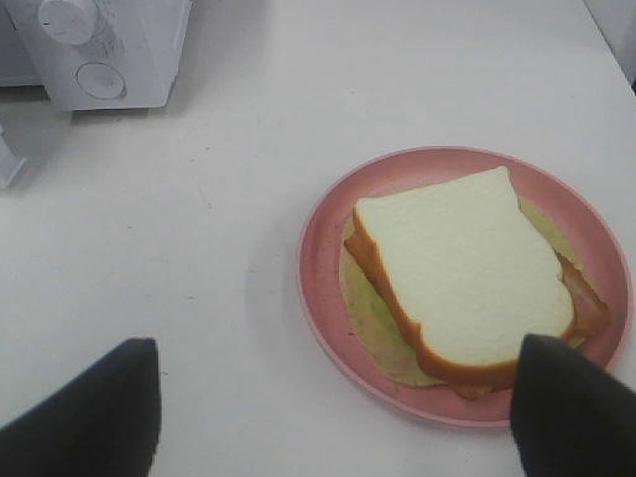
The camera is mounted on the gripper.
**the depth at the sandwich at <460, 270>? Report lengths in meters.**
0.363 meters

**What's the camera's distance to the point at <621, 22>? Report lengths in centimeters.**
55.2 centimeters

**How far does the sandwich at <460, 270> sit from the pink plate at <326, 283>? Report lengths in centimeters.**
9.2 centimeters

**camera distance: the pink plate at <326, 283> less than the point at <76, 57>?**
yep

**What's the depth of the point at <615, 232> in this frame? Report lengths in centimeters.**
43.7 centimeters

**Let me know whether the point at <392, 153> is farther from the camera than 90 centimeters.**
nope

